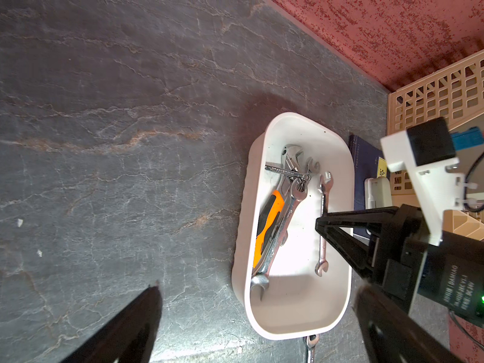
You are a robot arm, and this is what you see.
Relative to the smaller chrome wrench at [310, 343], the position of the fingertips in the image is higher.
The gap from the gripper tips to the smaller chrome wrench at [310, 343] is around 29 cm.
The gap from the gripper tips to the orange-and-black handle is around 20 cm.
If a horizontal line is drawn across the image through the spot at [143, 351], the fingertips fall above it.
